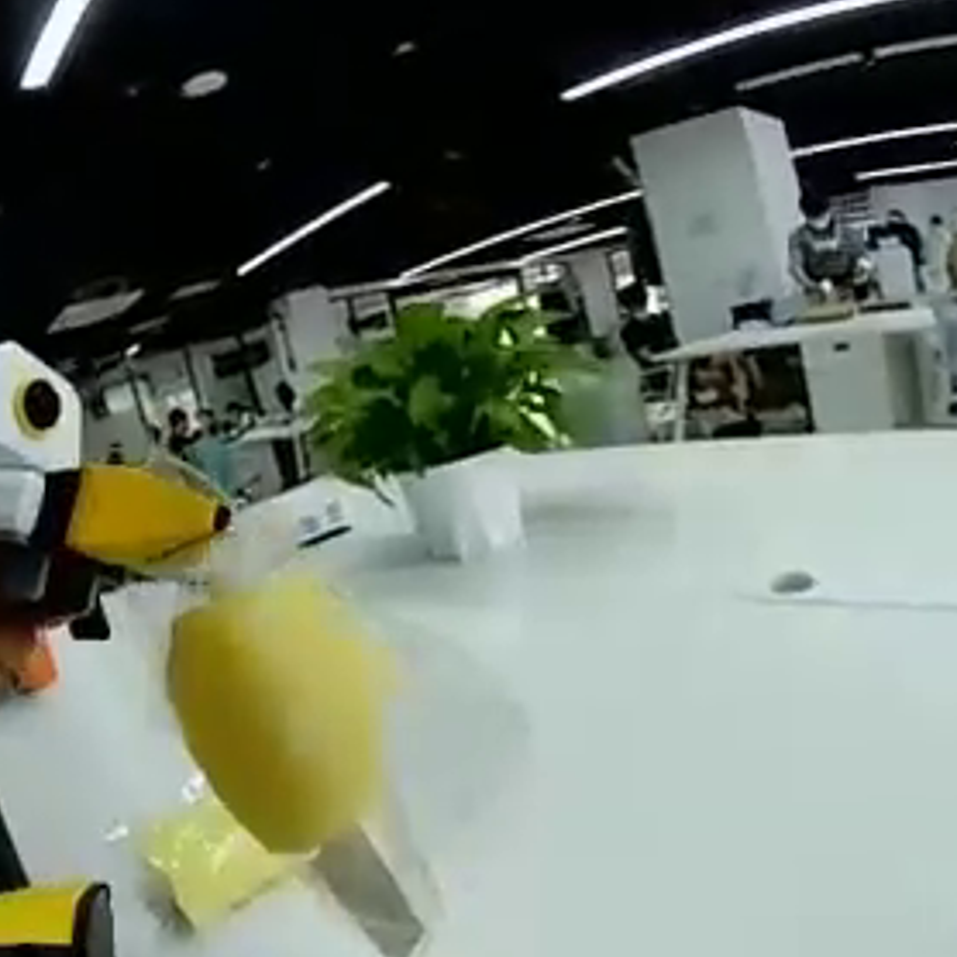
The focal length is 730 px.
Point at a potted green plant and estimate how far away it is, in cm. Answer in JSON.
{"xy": [438, 397], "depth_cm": 80.0}
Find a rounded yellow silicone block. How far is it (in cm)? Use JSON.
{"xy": [284, 707], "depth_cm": 15.8}
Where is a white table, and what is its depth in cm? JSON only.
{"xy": [886, 793], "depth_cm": 34.5}
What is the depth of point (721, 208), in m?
5.058
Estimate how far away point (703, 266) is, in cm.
530.8
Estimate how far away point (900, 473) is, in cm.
83.2
